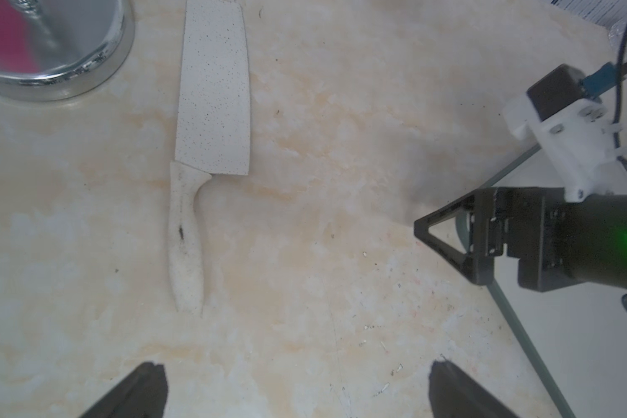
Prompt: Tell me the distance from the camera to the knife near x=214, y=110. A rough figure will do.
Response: 26 cm

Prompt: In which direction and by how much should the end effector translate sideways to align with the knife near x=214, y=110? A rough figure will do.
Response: left: 6 cm

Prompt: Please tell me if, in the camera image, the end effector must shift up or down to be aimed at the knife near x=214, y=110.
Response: up

